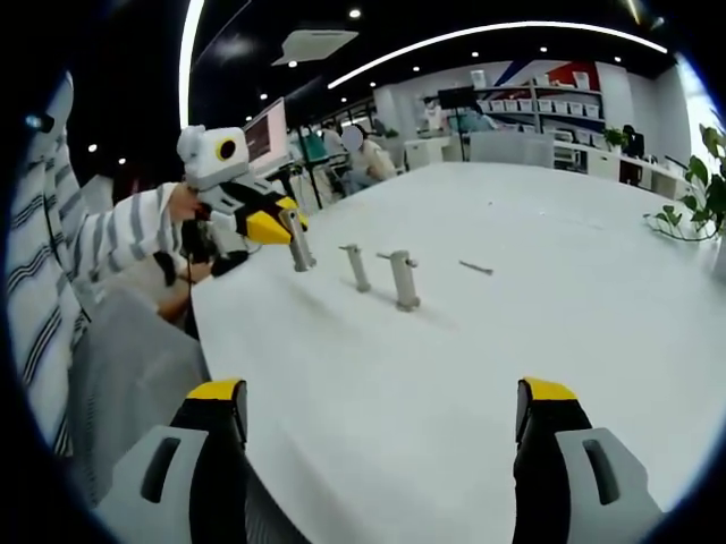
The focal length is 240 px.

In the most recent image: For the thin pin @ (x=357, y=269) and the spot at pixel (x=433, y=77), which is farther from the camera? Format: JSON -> {"answer": "spot at pixel (x=433, y=77)"}
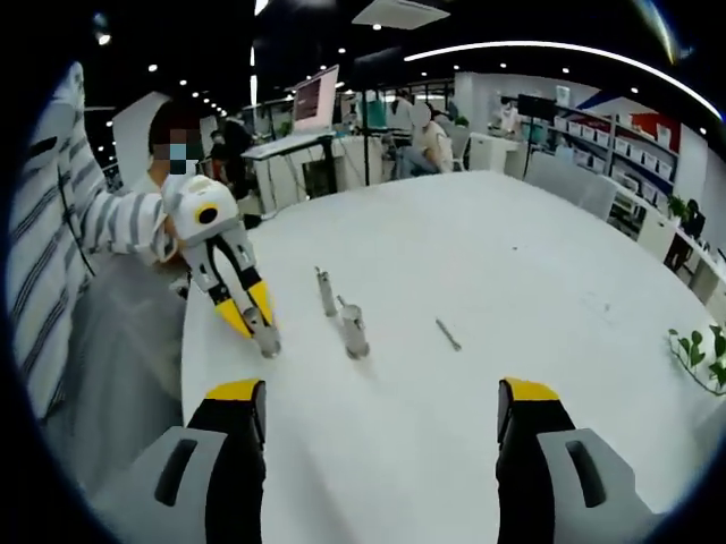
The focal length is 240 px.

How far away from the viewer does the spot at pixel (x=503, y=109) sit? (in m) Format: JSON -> {"answer_m": 2.980}
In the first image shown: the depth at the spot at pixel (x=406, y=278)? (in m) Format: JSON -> {"answer_m": 0.239}
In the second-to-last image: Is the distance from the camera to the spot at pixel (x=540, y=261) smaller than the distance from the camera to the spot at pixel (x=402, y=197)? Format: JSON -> {"answer": true}
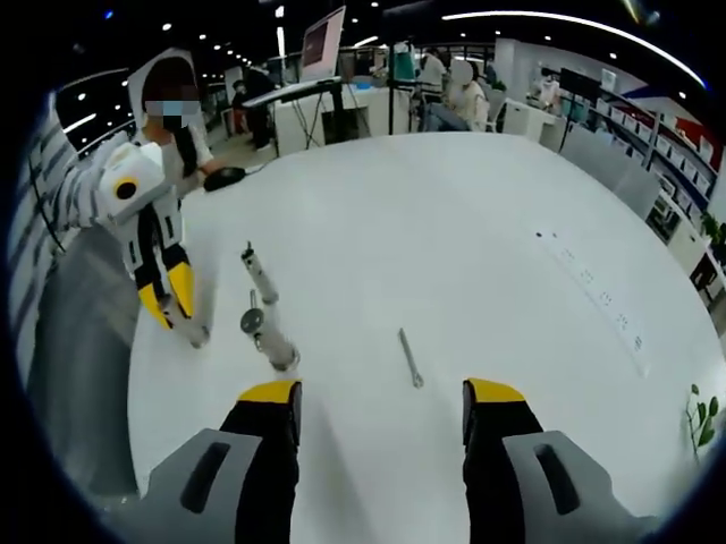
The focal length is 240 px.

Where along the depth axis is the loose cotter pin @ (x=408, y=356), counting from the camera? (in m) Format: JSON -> {"answer_m": 0.184}
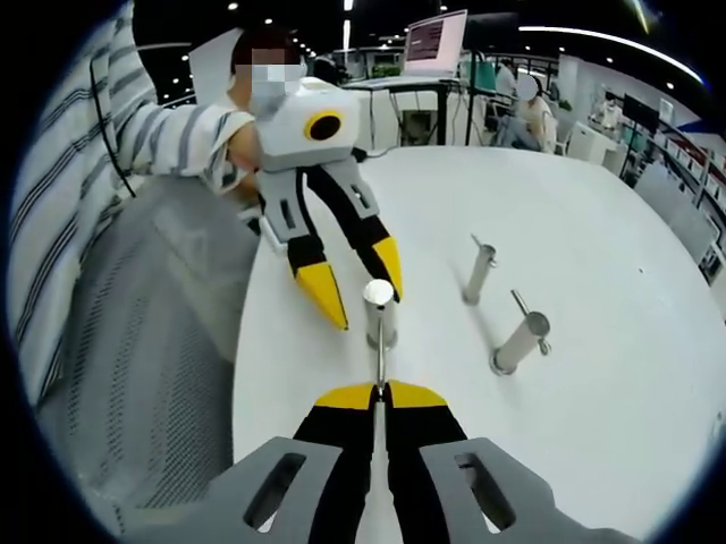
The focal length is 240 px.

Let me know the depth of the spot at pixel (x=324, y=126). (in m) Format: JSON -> {"answer_m": 0.135}
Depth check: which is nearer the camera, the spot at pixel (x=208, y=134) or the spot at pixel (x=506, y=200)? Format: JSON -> {"answer": "spot at pixel (x=208, y=134)"}
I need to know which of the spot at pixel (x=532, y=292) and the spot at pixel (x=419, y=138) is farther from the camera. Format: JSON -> {"answer": "spot at pixel (x=419, y=138)"}
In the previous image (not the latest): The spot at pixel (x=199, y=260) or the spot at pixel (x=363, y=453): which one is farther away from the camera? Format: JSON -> {"answer": "spot at pixel (x=199, y=260)"}
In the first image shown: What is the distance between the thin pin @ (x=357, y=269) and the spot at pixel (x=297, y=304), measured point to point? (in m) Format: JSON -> {"answer_m": 0.101}
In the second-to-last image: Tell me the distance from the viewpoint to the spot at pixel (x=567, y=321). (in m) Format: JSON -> {"answer_m": 0.192}
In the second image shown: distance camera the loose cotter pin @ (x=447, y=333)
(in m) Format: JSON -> {"answer_m": 0.265}
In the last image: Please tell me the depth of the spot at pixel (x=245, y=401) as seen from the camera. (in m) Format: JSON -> {"answer_m": 0.160}
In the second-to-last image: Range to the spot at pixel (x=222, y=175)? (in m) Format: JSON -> {"answer_m": 0.426}
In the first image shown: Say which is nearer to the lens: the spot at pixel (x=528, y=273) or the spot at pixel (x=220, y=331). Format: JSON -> {"answer": "spot at pixel (x=528, y=273)"}
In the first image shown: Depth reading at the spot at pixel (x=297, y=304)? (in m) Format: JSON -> {"answer_m": 0.318}
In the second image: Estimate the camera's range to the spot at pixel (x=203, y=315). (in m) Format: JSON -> {"answer_m": 0.300}
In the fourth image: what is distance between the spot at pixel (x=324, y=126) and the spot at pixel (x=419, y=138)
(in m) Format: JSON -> {"answer_m": 2.478}
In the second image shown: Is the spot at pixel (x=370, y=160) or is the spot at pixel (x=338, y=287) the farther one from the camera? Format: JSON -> {"answer": "spot at pixel (x=370, y=160)"}
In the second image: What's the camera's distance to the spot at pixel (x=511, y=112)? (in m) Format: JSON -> {"answer_m": 2.848}
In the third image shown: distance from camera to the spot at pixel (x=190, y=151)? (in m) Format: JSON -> {"answer_m": 0.583}
